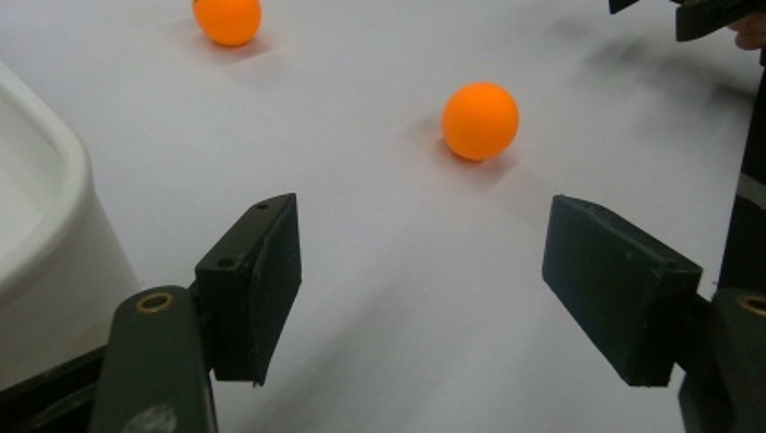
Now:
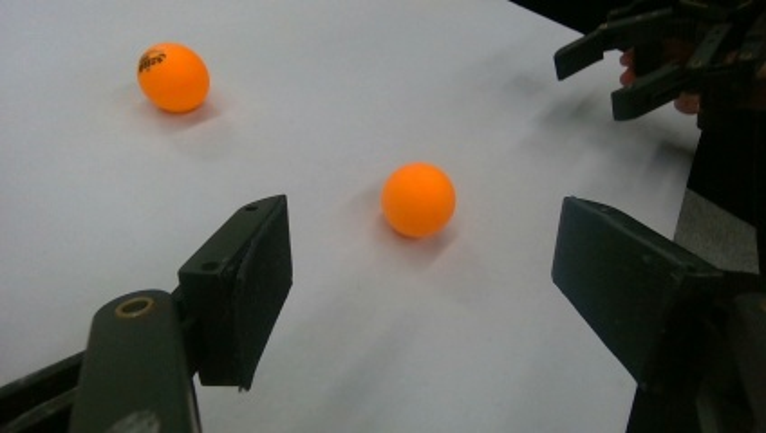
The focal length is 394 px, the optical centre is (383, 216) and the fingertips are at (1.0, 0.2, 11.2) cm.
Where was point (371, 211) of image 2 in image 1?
[430, 136]
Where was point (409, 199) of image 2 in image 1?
[471, 121]
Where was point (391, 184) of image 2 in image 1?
[452, 106]
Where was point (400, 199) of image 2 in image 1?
[461, 122]
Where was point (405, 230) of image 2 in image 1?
[466, 153]
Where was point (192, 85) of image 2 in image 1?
[244, 16]
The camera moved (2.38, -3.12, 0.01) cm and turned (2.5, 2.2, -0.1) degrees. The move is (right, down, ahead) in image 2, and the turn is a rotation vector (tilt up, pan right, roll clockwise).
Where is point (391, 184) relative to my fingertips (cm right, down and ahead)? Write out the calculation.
Match in image 1: (452, 106)
Lens distortion: small
Corrected for the turn = (452, 106) rotated by (-2.5, -2.2, 0.1) degrees = (436, 125)
Shift in y = 125 − 184 = -59 px
Pixels from centre = 125 − 216 = -91 px
Depth = (focal length × move down − pixels from centre × move ahead) / shift = (394 × (-3.12) − (-91) × 0.01) / (-59) = (-1229.28 − (-0.91)) / (-59) = -1228.37 / (-59) = 20.8 cm
Right of the camera = (x − centre x) × depth / focal length = (391 − 383) × 20.8 / 394 = 0.4 cm
Down from the camera = (y − centre y) × depth / focal length = (184 − 216) × 20.8 / 394 = -1.7 cm
Offset = (right, down, depth) − fingertips = (0.4, -1.7, 20.8) − (1.0, 0.2, 11.2) = (-0.6, -1.9, 9.6) cm
If I closed now, would that point be between the fingertips? no
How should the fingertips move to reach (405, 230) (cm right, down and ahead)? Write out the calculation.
Match in image 1: (466, 153)
Lens distortion: small
Corrected for the turn = (466, 153) rotated by (-2.5, -2.2, 0.1) degrees = (450, 171)
Shift in y = 171 − 230 = -59 px
Pixels from centre = 171 − 216 = -45 px
Depth = (focal length × move down − pixels from centre × move ahead) / shift = (394 × (-3.12) − (-45) × 0.01) / (-59) = (-1229.28 − (-0.45)) / (-59) = -1228.83 / (-59) = 20.8 cm
Right of the camera = (x − centre x) × depth / focal length = (405 − 383) × 20.8 / 394 = 1.2 cm
Down from the camera = (y − centre y) × depth / focal length = (230 − 216) × 20.8 / 394 = 0.7 cm
Offset = (right, down, depth) − fingertips = (1.2, 0.7, 20.8) − (1.0, 0.2, 11.2) = (0.2, 0.5, 9.6) cm
If I closed now, would that point be between the fingertips? no
